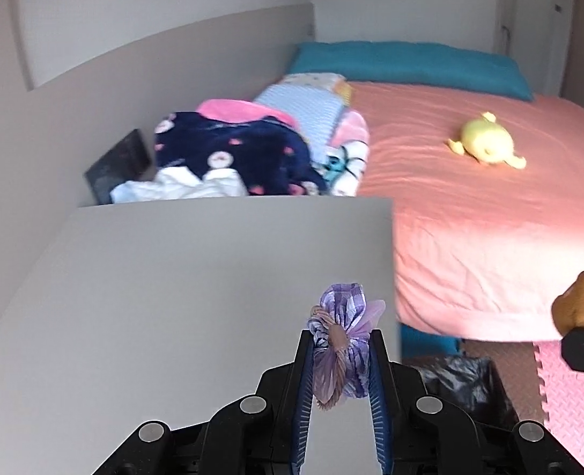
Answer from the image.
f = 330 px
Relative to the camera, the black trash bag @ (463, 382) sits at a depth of 680 millimetres.
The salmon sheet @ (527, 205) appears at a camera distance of 747 millimetres.
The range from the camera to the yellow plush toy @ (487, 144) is 876 millimetres.
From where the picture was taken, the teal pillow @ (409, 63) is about 1540 millimetres away.
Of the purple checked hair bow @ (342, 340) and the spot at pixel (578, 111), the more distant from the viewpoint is the spot at pixel (578, 111).
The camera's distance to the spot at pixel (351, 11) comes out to 2185 millimetres.
